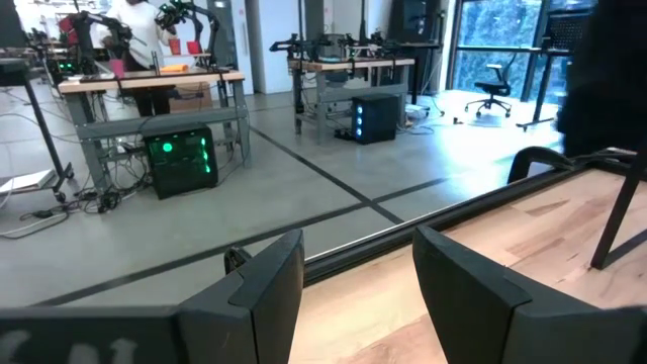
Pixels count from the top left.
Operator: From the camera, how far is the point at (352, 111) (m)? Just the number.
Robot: 3.637
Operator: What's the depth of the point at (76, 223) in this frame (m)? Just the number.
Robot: 2.196
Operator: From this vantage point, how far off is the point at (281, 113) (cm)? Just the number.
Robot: 511.9
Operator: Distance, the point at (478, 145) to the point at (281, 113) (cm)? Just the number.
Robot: 290.4
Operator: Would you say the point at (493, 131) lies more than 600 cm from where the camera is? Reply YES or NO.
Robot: NO
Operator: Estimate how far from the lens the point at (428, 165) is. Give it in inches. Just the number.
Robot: 121.8
